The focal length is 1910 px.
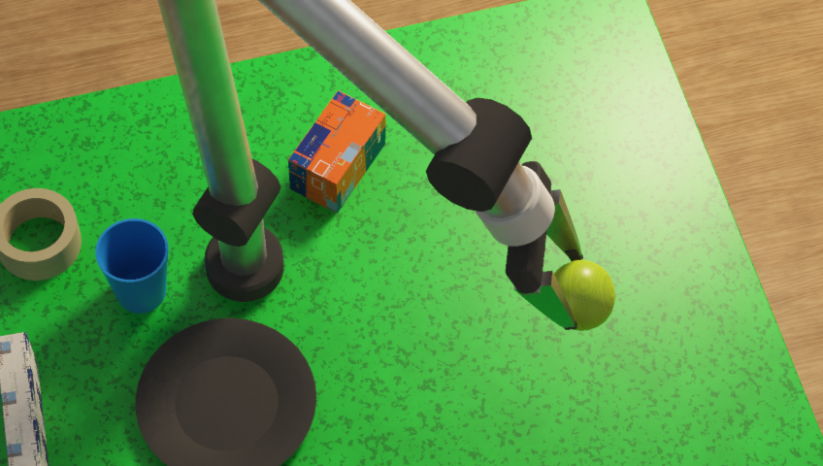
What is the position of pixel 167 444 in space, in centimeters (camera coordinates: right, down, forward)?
(-28.6, 24.7, 224.3)

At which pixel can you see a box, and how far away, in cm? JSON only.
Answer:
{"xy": [337, 151], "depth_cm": 237.3}

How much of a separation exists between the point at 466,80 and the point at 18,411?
73.9 centimetres

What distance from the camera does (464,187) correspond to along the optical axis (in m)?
1.793

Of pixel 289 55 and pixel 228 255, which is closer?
pixel 228 255

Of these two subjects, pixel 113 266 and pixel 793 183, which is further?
pixel 793 183

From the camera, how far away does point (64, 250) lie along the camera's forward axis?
2333 millimetres

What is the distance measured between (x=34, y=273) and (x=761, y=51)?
1.554 m

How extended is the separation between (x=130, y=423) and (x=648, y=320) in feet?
2.098

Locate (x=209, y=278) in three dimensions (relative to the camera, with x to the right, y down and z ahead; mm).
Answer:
(-248, 55, 2345)

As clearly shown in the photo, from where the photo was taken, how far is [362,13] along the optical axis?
1.775m

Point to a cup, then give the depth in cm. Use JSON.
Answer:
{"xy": [134, 261], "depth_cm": 234.7}

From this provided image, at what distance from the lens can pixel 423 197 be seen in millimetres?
2427

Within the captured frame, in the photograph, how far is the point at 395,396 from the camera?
2291mm

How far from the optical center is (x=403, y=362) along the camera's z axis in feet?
7.589

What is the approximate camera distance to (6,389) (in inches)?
86.16

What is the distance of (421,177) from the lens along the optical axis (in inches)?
96.13

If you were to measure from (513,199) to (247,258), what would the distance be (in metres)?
0.550
